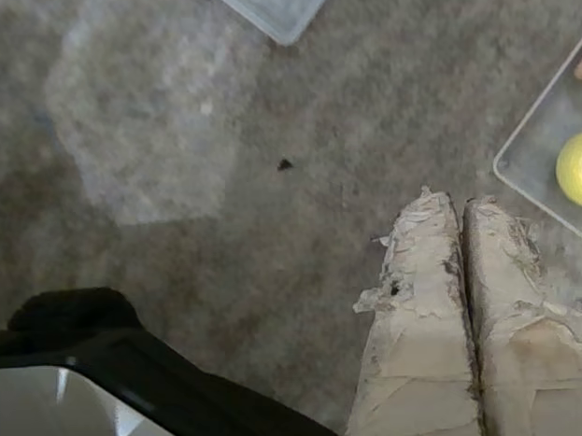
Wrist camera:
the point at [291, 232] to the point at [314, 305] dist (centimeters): 7.4
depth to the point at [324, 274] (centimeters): 57.6
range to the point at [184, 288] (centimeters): 61.2
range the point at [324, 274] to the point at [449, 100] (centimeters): 20.0
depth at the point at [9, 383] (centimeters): 36.6
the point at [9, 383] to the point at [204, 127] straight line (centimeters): 29.8
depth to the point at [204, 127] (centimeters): 59.2
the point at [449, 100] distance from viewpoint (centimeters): 53.2
